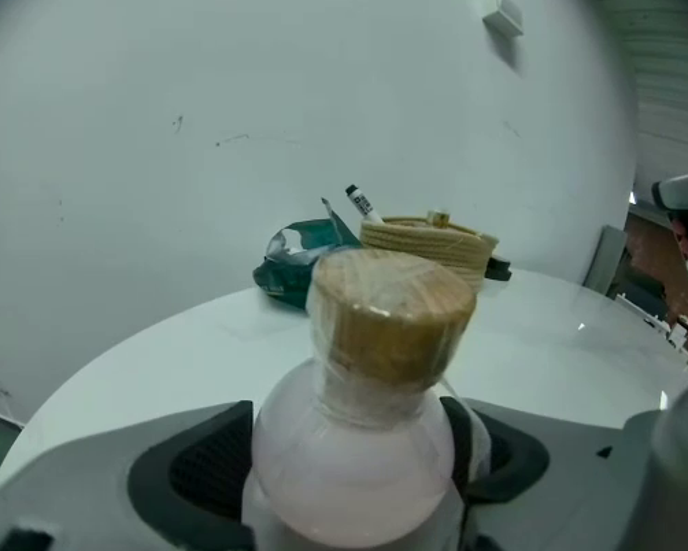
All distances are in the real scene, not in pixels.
Calculate the distance from the point at [178, 219] to the point at [457, 265].
Answer:
37.8cm.
Give the depth of the point at [537, 247] relative to the camera.
Answer:
47.8cm.
Who's closer to the camera, the point at [457, 265] or the point at [289, 362]?
Answer:
The point at [289, 362].
